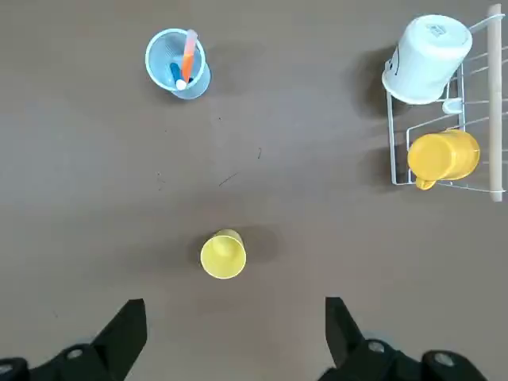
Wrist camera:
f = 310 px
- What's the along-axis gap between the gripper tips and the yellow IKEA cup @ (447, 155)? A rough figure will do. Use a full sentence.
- Along where the gripper points, the separation between its tips and the yellow IKEA cup @ (447, 155) is 10 inches.
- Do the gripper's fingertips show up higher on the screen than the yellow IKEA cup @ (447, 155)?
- No.
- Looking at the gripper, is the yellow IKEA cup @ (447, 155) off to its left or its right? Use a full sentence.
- The lateral correction needed for the yellow IKEA cup @ (447, 155) is to the right.
